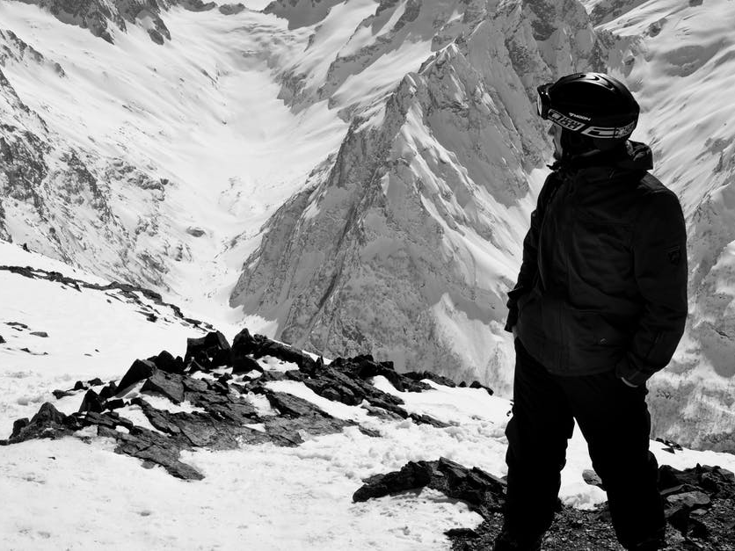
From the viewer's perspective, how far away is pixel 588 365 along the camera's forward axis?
5.27 meters

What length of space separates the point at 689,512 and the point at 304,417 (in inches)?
236

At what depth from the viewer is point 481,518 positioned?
25.7 feet

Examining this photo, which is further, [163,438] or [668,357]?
[163,438]

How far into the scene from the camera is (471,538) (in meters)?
7.31

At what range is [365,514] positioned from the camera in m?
7.90

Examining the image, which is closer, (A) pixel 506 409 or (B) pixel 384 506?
(B) pixel 384 506

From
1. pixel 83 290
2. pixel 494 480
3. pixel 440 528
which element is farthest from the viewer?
pixel 83 290

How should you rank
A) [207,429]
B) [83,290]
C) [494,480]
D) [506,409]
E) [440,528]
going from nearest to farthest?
[440,528] → [494,480] → [207,429] → [506,409] → [83,290]

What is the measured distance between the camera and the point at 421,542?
7145 mm

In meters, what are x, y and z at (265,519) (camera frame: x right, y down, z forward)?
(-1.05, 2.52, 7.77)

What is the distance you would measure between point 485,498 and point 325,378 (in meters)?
7.10

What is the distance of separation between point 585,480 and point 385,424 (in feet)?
11.6

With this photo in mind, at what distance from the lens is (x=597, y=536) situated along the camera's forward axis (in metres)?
7.51

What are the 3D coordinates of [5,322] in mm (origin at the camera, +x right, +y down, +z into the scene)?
(-11001, 1420, 22666)

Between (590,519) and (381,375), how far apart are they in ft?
31.0

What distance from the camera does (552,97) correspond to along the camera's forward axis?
5.52 meters

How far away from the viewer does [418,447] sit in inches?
439

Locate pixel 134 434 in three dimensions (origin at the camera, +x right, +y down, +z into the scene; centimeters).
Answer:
(-308, 210, 989)

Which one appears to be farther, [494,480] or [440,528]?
[494,480]

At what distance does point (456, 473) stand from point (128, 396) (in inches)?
234

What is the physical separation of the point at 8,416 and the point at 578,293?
982 centimetres

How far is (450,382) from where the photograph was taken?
19.4 metres
